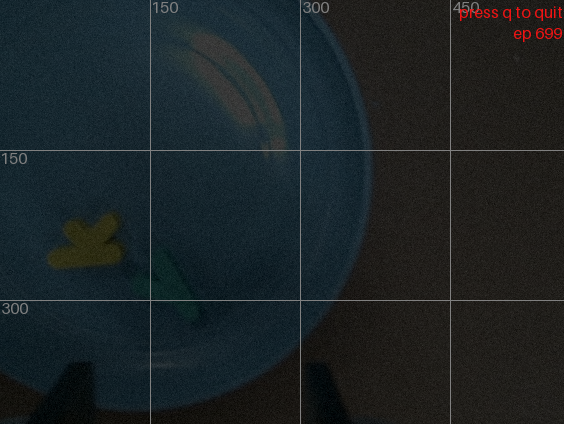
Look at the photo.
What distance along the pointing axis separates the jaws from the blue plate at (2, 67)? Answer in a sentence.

Ignoring sideways offset, the blue plate at (2, 67) is ahead of the fingertips along the gripper's axis by 0.057 metres.

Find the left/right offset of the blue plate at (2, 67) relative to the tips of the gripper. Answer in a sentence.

With respect to the gripper tips, the lateral displacement of the blue plate at (2, 67) is 0.084 metres to the left.

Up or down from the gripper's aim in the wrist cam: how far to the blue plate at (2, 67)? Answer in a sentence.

The vertical component of the blue plate at (2, 67)'s offset from the gripper axis, in the wrist image, is 0.109 metres up.

